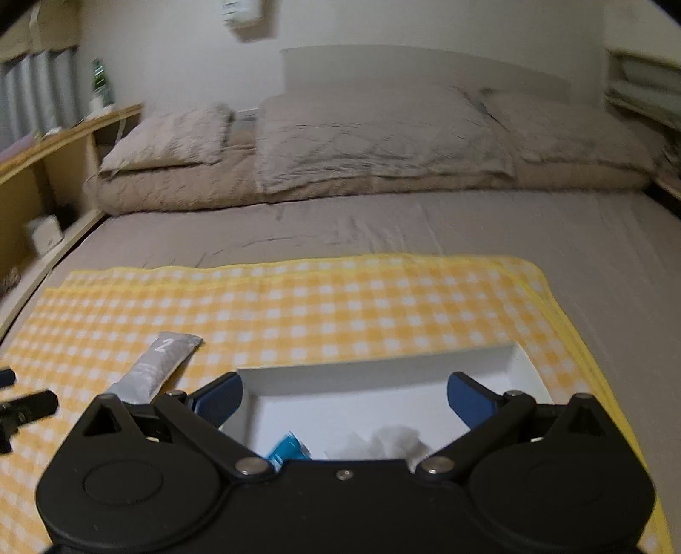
Q: Range to point [370, 63]? Use mm.
A: 874 mm.
Q: Is point [361, 450] nearer to the camera than point [474, 76], or the other way round?
A: Point [361, 450].
Q: Is point [418, 303] nearer the camera than point [393, 228], or is it the reverse?
A: Point [418, 303].
Q: Tell me the distance from the viewpoint to point [569, 115]. Use mm.
A: 780 mm.
Q: distance from camera to point [435, 79]? Use mm.
A: 912 mm.
